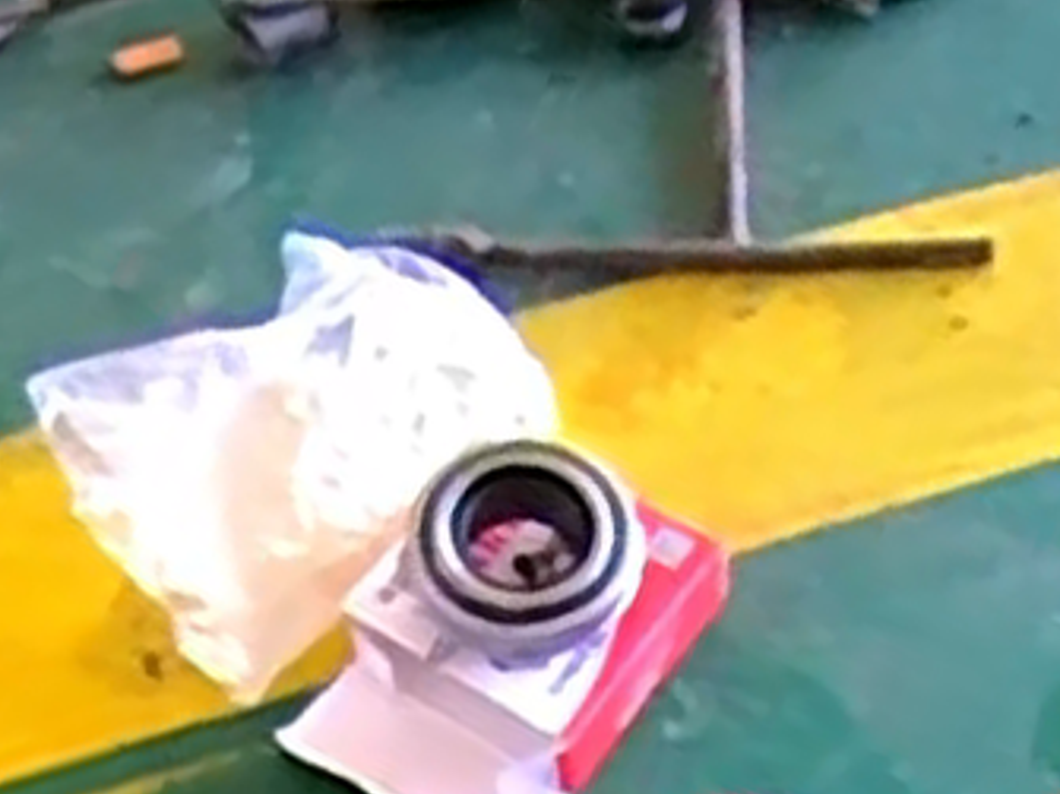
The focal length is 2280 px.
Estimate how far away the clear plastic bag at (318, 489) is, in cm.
71.9
